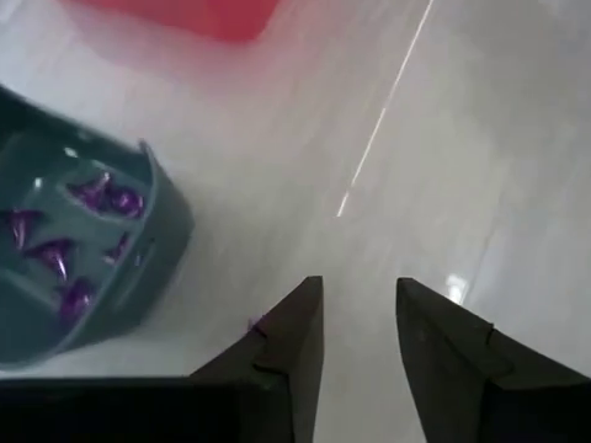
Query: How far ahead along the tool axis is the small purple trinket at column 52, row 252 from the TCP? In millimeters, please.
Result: Still 99 mm.
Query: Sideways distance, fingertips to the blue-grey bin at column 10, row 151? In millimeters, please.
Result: About 197 mm left, I think.
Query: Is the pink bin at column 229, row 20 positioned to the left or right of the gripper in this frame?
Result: left
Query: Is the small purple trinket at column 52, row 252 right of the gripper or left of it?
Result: Confirmed: left.
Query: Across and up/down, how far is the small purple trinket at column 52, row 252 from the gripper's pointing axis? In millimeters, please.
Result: It's 158 mm left and 32 mm down in the gripper's frame.
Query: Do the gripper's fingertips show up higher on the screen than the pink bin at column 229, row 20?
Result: No.
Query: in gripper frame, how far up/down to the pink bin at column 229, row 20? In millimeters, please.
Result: The up/down offset of the pink bin at column 229, row 20 from the tool axis, in gripper coordinates, is 92 mm up.
